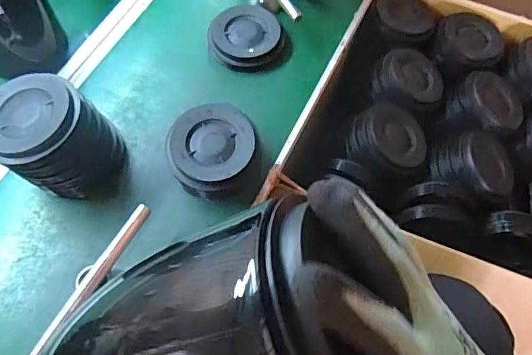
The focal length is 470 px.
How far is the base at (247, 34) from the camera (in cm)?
75.7
